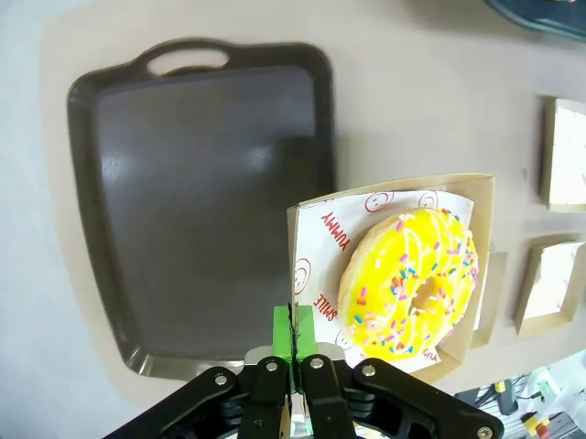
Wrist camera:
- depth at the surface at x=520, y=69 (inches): 12.0
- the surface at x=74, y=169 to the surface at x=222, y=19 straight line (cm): 22.7
